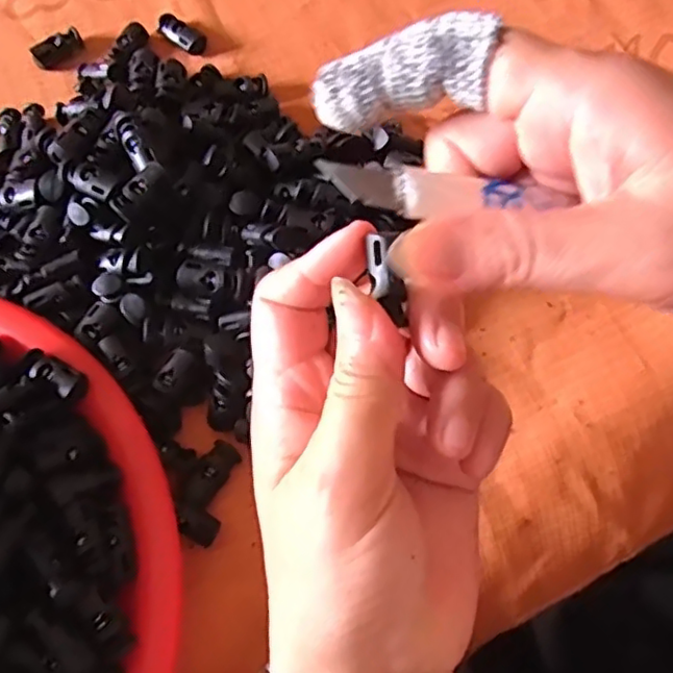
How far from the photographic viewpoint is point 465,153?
0.19 m

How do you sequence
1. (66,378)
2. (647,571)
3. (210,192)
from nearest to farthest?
(66,378) < (210,192) < (647,571)

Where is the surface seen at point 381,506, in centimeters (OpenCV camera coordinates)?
(1.2, 4.4, 16.7)

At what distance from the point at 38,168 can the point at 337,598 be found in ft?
0.78

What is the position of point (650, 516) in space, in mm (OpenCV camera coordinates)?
(135, 77, 279)

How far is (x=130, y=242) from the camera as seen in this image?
0.28 m

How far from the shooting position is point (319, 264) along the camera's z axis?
0.621 ft

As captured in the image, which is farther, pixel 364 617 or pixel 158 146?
pixel 158 146

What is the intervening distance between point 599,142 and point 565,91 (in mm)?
15

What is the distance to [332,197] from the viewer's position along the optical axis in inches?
11.14

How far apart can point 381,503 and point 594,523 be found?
0.14 meters

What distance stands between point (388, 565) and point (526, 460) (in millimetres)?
123

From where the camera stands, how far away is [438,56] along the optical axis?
0.17 meters

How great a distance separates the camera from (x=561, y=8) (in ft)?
1.20

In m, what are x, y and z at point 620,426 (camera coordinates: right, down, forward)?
(0.119, 0.038, 0.272)

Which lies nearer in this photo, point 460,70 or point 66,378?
point 460,70

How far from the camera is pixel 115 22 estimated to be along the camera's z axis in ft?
1.18

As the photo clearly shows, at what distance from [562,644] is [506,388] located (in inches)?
6.60

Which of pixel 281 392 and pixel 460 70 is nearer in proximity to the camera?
pixel 460 70

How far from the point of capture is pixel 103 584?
22.5cm

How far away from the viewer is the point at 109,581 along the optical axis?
0.745 ft

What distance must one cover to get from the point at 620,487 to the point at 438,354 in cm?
14.8

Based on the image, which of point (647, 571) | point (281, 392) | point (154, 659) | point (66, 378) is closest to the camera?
point (281, 392)
